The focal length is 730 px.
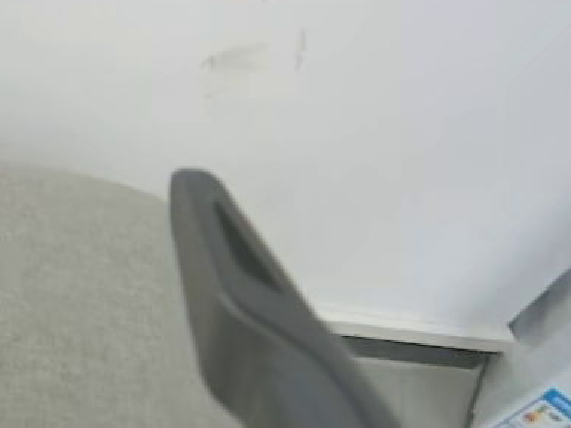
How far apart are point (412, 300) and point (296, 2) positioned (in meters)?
0.452

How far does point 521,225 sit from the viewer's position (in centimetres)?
89.1

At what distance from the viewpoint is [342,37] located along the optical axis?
2.076 feet

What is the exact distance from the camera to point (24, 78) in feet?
1.808

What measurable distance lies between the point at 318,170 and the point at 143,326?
0.383 meters

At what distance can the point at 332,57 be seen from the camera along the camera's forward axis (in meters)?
0.645

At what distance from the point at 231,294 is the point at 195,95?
550 millimetres

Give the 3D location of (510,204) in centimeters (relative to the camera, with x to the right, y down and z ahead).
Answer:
(21.6, -1.3, 86.3)

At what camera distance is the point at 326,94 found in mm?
672

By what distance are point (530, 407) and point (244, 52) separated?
1.841 ft

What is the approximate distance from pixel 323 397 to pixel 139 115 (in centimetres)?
56.1

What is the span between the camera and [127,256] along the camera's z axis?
1.352 feet

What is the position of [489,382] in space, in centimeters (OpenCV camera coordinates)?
(23.4, 20.3, 104.5)

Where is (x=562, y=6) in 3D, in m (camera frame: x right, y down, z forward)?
(0.217, -0.171, 0.689)

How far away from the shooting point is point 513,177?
0.832 meters

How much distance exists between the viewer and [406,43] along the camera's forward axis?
660 millimetres

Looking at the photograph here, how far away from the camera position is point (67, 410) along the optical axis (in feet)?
1.039
